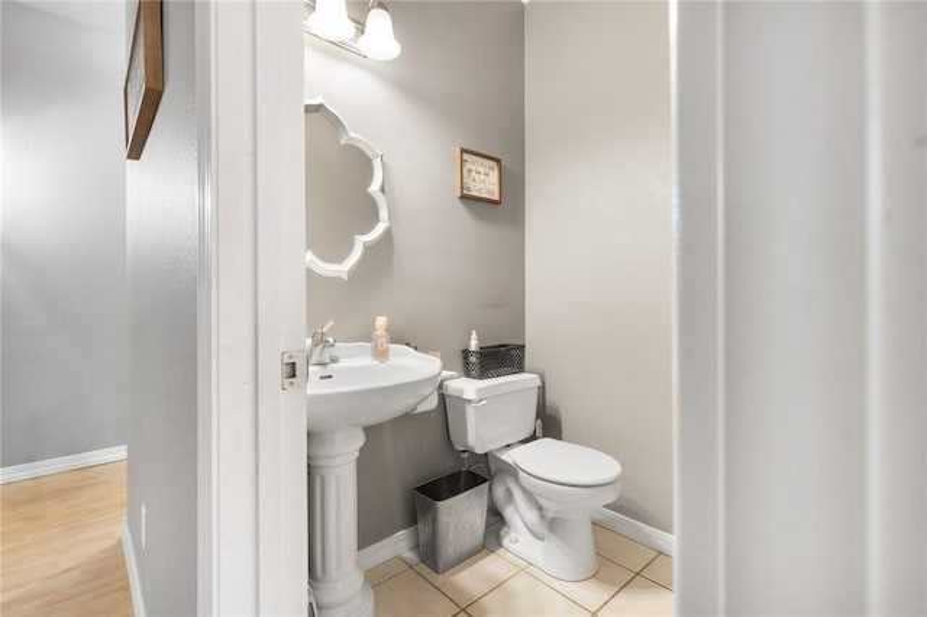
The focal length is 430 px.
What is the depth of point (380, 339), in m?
1.592
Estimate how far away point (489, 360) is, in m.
1.972
